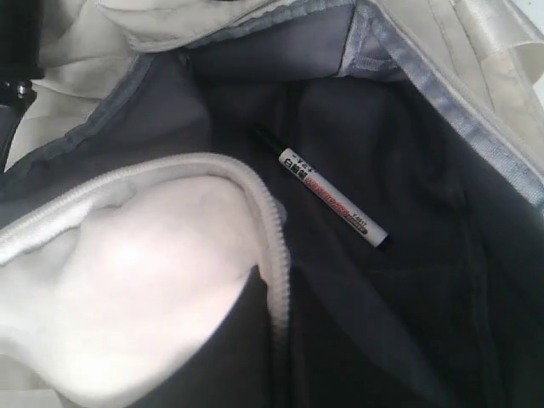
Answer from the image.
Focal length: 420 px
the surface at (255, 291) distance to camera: 10 cm.
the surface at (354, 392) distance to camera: 6 cm.
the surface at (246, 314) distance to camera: 9 cm.
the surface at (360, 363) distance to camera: 7 cm.
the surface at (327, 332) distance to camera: 8 cm.
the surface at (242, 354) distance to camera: 7 cm.
